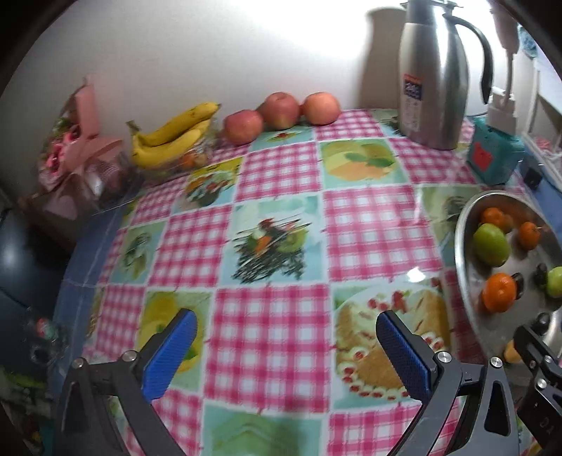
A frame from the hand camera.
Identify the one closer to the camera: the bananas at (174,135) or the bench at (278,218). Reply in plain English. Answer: Of the bananas at (174,135) and the bench at (278,218), the shallower in depth is the bench.
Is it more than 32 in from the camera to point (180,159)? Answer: no
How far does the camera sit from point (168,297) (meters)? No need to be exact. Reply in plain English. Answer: Point (168,297) sits 0.24 m from the camera.
